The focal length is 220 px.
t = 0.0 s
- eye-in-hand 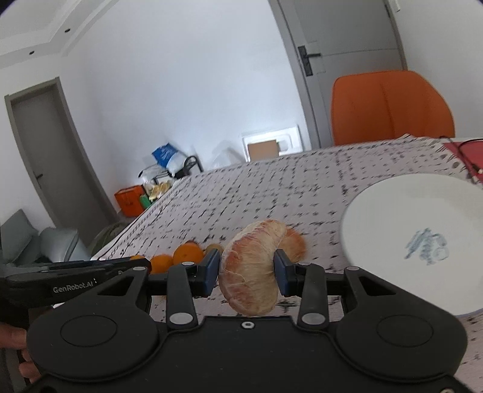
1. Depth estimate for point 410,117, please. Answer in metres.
0.59
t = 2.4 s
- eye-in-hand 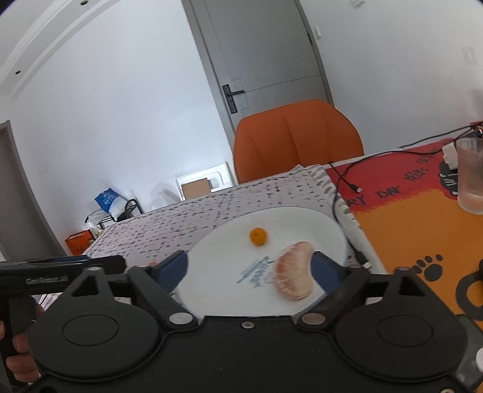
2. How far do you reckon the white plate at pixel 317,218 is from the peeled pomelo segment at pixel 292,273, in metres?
0.09
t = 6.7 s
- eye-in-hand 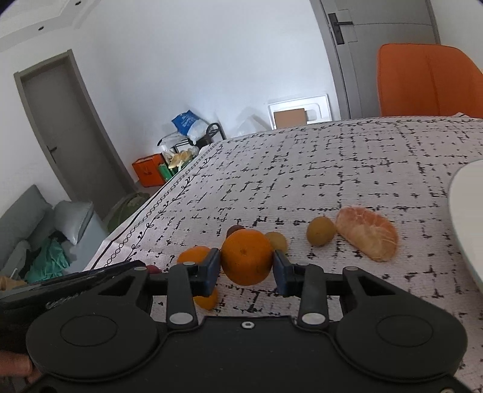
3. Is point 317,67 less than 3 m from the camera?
Yes
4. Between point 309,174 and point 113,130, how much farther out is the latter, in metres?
1.99
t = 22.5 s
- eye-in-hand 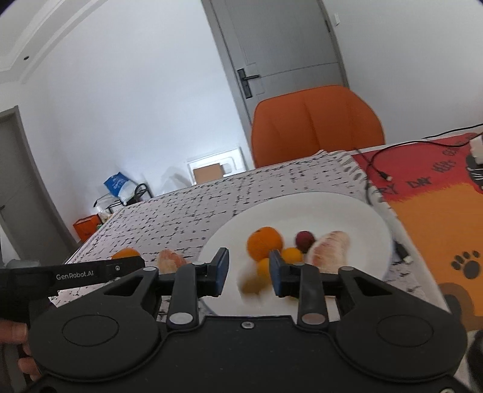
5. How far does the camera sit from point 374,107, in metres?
1.18
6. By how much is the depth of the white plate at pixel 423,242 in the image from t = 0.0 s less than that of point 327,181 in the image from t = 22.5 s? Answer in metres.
0.21
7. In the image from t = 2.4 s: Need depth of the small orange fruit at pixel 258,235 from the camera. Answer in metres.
0.31
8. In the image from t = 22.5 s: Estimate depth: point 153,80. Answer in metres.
1.54
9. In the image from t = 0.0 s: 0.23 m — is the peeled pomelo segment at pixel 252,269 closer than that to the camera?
Yes
